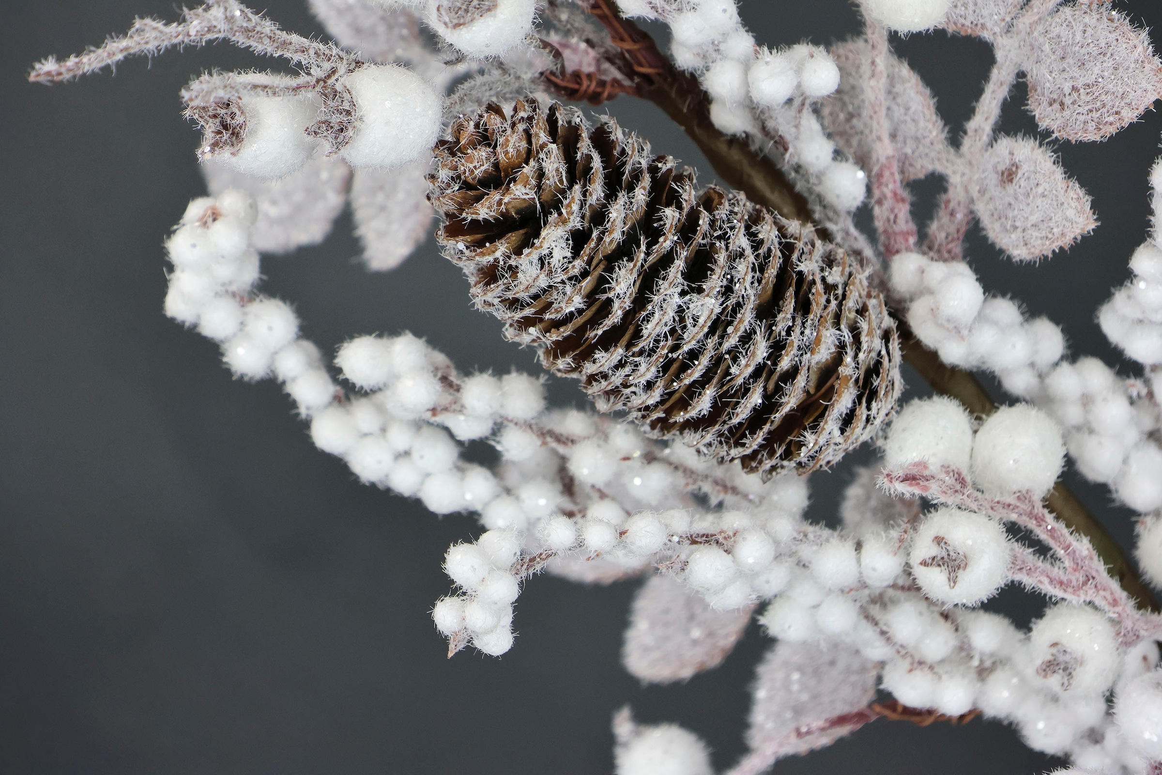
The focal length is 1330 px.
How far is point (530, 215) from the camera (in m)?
0.180
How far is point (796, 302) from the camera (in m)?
0.192
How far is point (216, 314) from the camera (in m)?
0.226
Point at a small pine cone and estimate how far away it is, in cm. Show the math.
Position in the image: (666, 289)
Opposite edges: (436, 150), (882, 422)
Size in the image = sqrt((882 - 436)**2 + (422 - 150)**2) = 522 px
Real size ~ 7.3 cm
Depth = focal length * real size / size in the image = 1330 * 7.3 / 522 = 18.6 cm
